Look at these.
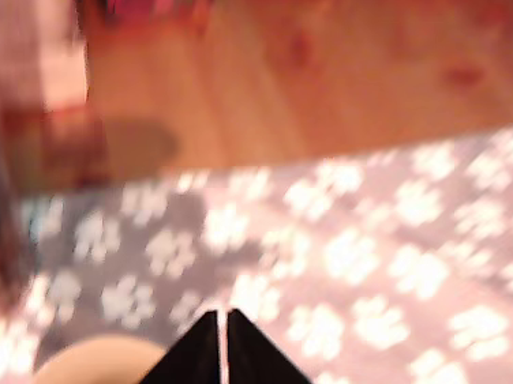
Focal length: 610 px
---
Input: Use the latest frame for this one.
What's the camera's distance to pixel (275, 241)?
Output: Around 404 mm.
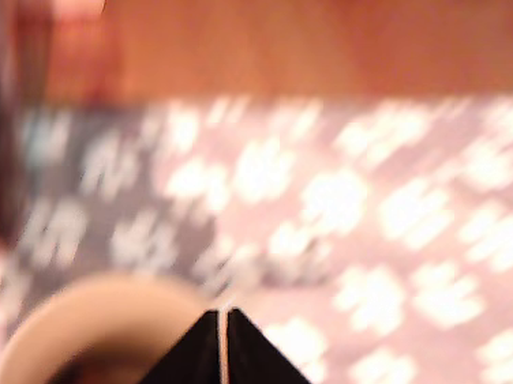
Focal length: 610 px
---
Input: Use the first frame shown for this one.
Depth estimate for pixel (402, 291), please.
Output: I'd estimate 399 mm.
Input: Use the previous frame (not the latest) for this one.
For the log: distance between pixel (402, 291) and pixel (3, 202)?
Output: They're about 248 mm apart.
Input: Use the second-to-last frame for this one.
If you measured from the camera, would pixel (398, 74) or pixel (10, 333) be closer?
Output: Pixel (10, 333), it seems.
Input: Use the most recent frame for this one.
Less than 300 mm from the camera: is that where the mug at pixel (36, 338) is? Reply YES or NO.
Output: YES
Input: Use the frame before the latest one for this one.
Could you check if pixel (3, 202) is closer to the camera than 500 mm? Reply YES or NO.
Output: YES
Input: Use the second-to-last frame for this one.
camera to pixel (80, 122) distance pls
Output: Estimated at 435 mm.
